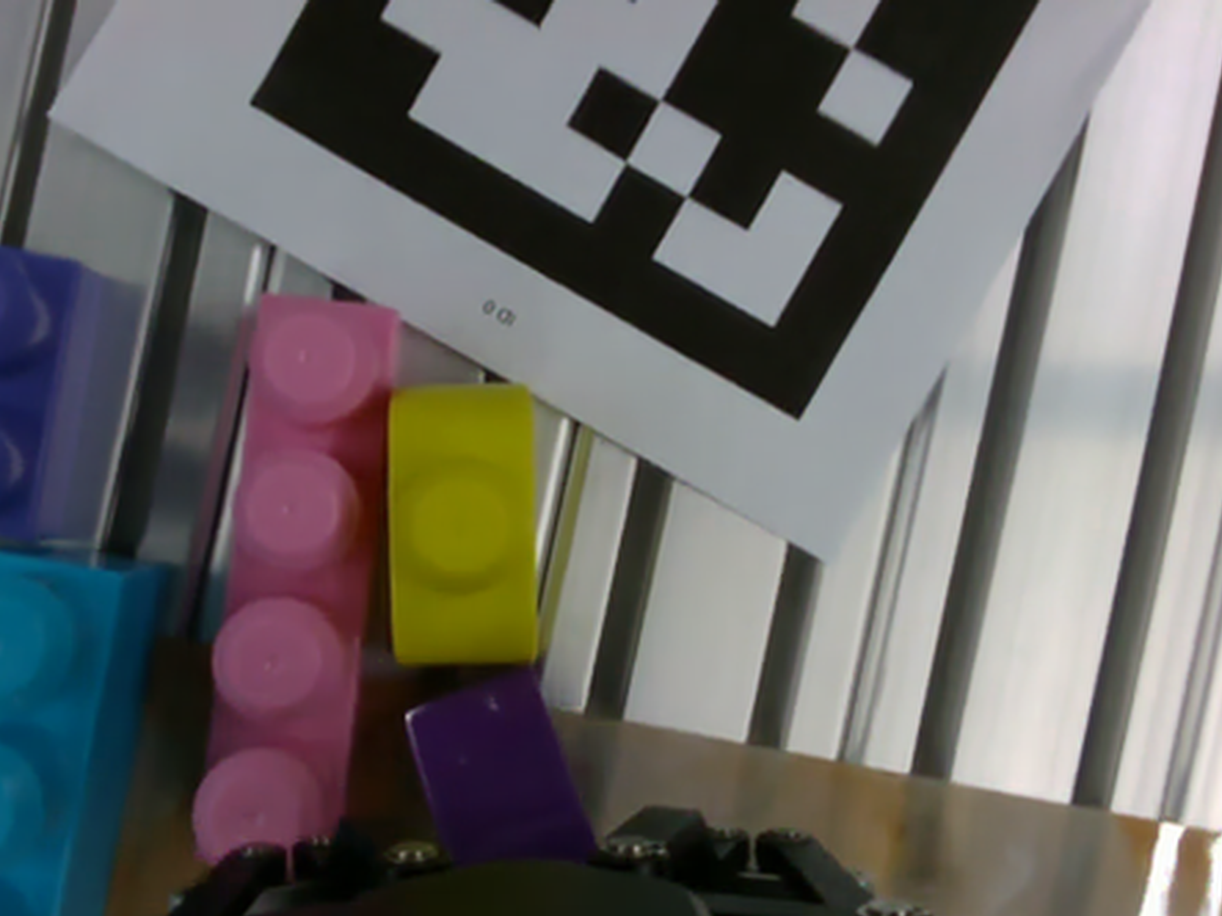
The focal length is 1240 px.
**If you covered the half of the photo that does show the long pink brick seen at (291, 575), which half would stay visible, left or right?**
right

**From the camera's view, which side of the long pink brick seen at (291, 575) faces away from the blue brick seen at (12, 765), right or left, so a sideways reach there won't hit the blue brick seen at (12, 765)?**
right

**To drag a selection box from the center of the small purple brick seen at (495, 768) to the center of the long pink brick seen at (291, 575) in top-origin pixel coordinates, would the y displacement be positive or negative?**
negative

**Which object has less sideways clearance from the picture's right border, the yellow brick seen at (459, 520) or the blue brick seen at (12, 765)?**
the yellow brick

